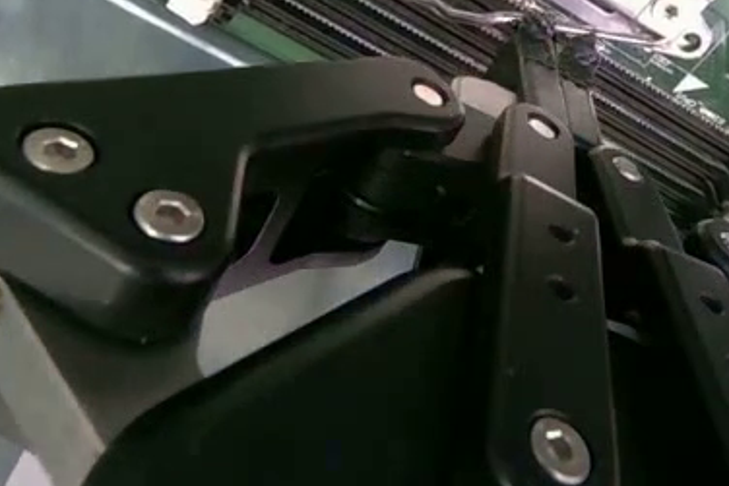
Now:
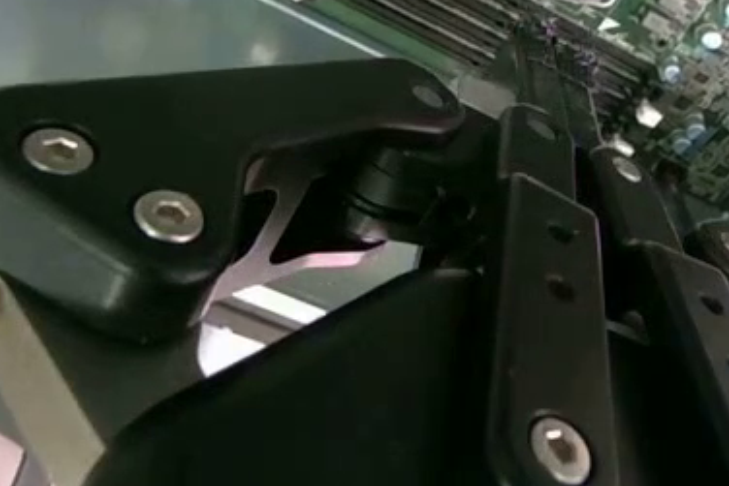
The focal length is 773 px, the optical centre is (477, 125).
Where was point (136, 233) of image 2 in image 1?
on the gripper
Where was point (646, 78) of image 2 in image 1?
out of view
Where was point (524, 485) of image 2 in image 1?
on the gripper
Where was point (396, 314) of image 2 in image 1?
on the gripper
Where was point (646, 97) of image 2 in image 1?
out of view
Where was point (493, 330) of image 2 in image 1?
on the gripper
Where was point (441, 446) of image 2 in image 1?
on the gripper
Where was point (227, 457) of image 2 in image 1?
on the gripper
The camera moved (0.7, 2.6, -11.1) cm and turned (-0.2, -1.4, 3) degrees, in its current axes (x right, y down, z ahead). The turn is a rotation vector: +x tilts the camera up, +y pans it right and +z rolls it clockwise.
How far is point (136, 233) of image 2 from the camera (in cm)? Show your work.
Same point in image 1: it moves with the camera, so can't triangulate
Depth ≈ 6.9 cm
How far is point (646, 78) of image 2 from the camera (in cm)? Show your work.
Same point in image 1: out of view, so can't triangulate
Depth ≈ 31.5 cm
